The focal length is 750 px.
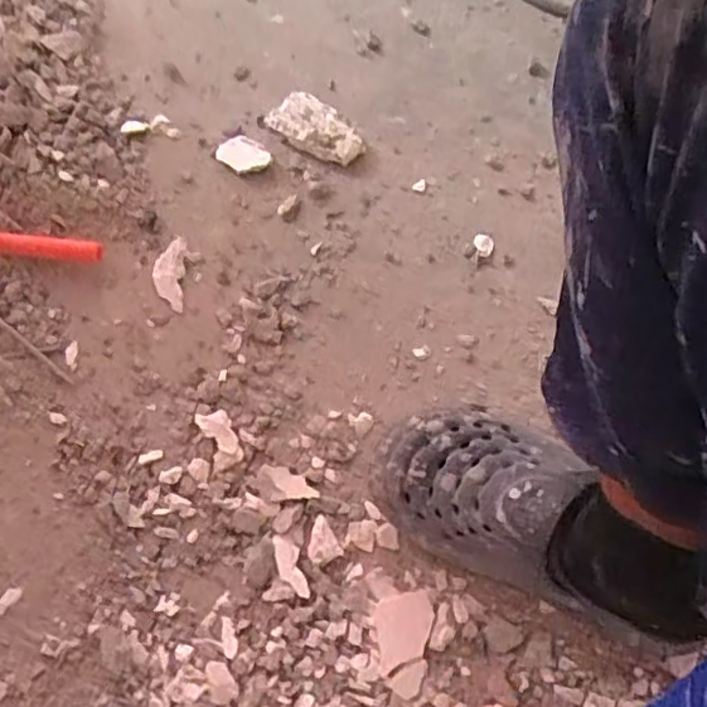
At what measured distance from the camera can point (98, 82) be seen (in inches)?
30.97

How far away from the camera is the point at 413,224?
0.733m

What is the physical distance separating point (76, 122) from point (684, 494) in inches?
25.62

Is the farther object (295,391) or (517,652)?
(295,391)

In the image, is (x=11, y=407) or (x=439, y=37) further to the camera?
(x=439, y=37)

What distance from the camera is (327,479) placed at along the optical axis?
0.657 metres

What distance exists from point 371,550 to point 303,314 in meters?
0.224

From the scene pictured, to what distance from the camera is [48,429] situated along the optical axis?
678mm

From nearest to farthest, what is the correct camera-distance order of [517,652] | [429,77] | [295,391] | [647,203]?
[647,203] < [517,652] < [295,391] < [429,77]

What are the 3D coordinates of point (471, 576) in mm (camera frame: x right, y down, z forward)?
(99, 186, 627)

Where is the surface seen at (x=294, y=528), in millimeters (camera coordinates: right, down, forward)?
(-50, 149, 639)

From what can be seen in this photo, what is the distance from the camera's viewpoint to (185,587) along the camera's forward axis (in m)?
0.634

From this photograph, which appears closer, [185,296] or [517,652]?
[517,652]

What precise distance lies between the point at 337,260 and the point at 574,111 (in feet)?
1.381

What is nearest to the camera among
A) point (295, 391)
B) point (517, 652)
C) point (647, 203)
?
point (647, 203)

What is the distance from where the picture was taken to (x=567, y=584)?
54.1 cm

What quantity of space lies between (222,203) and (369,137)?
0.162 meters

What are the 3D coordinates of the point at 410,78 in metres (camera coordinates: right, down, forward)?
(0.058, -0.279, 0.771)

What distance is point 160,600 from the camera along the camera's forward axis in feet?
2.069

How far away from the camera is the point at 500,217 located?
2.397 ft

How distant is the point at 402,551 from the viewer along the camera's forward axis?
2.094ft

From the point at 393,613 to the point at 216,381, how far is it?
0.254 metres

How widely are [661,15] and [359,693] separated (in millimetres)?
530
